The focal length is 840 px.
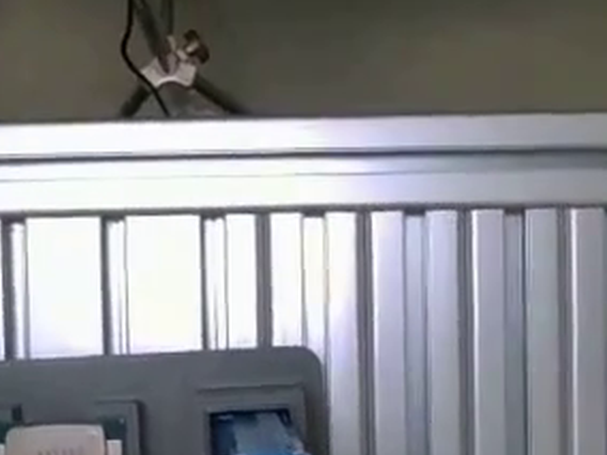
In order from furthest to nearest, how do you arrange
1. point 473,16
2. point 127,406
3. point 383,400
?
point 473,16 > point 383,400 > point 127,406

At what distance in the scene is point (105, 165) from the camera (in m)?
0.334

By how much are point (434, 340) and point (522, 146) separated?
84 mm

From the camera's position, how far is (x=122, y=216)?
1.092 ft

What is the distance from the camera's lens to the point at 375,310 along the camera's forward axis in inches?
13.13

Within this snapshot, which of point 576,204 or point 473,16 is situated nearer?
point 576,204

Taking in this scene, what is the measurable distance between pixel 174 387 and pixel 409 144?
0.434 feet

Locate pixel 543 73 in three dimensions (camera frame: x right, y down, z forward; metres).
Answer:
(0.330, -0.208, 1.216)

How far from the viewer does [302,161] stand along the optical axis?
33.9 centimetres

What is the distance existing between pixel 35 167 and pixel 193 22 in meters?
0.897

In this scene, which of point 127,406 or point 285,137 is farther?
point 285,137

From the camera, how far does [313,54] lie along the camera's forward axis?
1.195 m

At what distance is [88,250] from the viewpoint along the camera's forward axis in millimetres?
329

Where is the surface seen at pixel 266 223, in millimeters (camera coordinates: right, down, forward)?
(-15, -1, 336)

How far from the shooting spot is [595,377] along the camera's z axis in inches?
13.21

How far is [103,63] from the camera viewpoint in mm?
1186

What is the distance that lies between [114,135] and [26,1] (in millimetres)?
948

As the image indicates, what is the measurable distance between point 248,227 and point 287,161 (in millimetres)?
30

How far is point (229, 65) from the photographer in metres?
1.186

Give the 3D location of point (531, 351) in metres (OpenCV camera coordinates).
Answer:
(0.090, 0.050, 0.335)

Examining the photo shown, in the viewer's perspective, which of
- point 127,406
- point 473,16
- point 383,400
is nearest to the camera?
point 127,406

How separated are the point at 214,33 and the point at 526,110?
44.2cm
